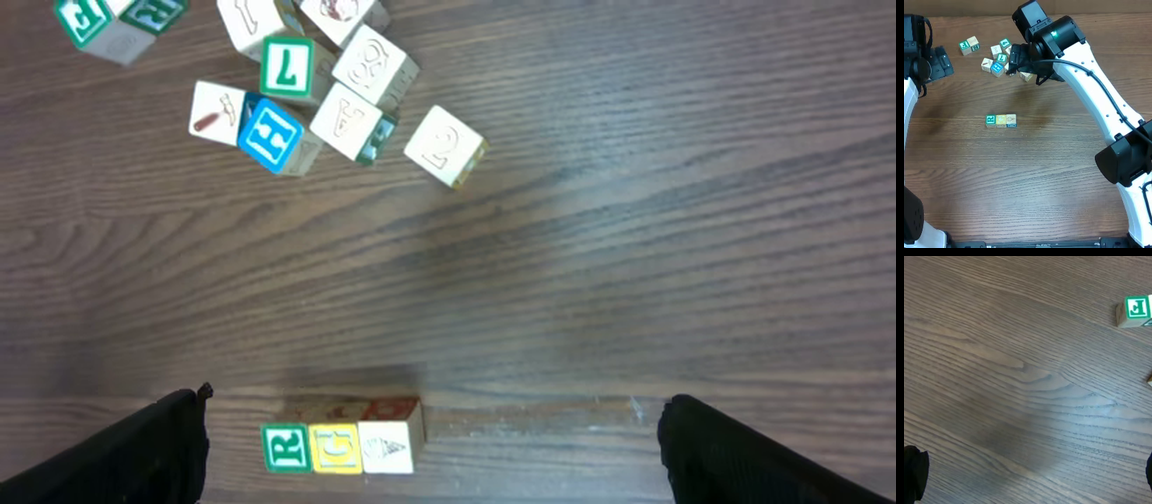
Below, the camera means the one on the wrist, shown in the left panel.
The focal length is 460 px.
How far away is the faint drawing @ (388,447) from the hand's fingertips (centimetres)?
17.6 centimetres.
